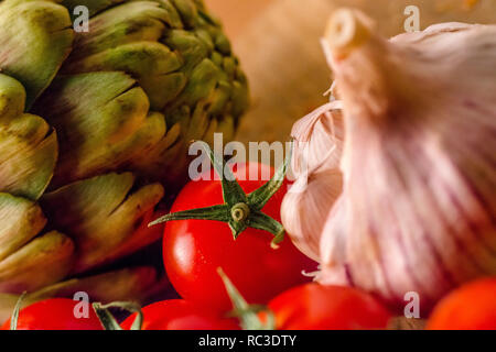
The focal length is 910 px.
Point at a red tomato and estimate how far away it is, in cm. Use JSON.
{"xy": [228, 252], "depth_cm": 19.5}
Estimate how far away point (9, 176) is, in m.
0.200
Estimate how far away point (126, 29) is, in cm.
21.1
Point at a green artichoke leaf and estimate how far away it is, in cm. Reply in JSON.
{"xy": [98, 123], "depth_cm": 20.3}
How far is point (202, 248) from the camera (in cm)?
19.5
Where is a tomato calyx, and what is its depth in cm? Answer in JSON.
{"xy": [238, 202], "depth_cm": 19.6}
